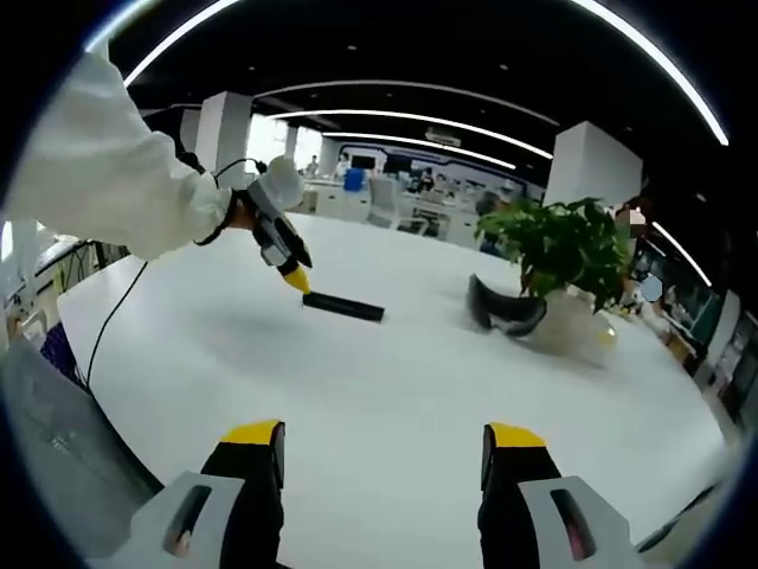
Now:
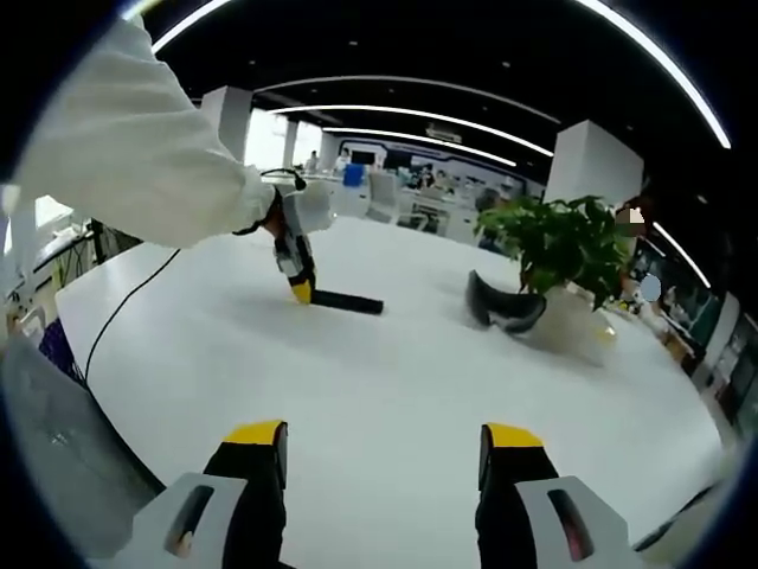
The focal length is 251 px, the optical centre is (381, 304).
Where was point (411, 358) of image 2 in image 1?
[412, 363]
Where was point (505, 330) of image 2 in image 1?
[506, 333]
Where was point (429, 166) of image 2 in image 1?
[429, 170]
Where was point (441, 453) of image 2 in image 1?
[442, 456]
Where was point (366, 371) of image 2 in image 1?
[367, 376]
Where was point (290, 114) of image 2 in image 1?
[290, 119]
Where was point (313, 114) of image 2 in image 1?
[312, 119]
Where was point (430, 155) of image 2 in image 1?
[430, 159]
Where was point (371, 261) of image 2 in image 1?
[372, 266]
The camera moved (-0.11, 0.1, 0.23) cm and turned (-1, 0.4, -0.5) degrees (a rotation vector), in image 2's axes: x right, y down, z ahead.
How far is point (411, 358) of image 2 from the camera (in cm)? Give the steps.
In image 1: (412, 363)
Lens distortion: small
Corrected for the turn = (412, 363) rotated by (1, -0.4, 0.5) degrees = (410, 359)
Disparity in x = 410 - 411 = -1 px, too small to triangulate
Estimated depth ≈ 34.7 cm
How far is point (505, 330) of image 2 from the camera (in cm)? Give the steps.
In image 1: (506, 333)
Lens distortion: too large to triangulate
Estimated depth ≈ 45.8 cm
